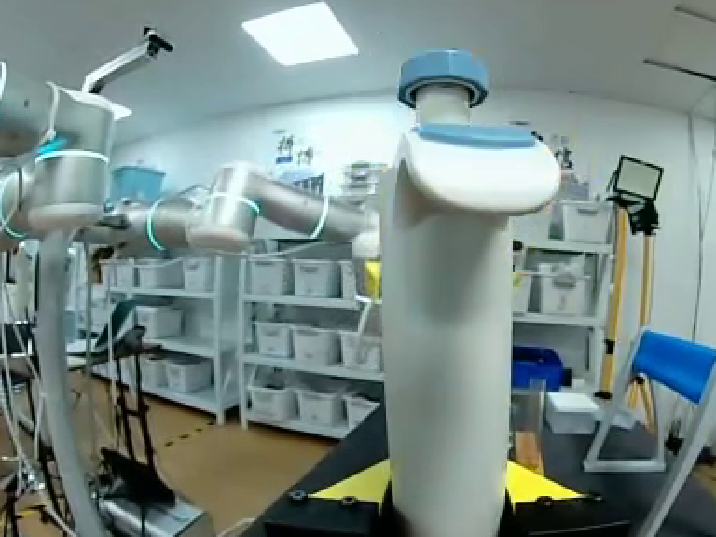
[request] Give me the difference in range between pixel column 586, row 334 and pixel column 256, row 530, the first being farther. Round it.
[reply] ~192 centimetres
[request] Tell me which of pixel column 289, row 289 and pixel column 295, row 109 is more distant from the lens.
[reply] Pixel column 295, row 109
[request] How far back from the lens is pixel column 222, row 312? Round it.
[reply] ~297 centimetres
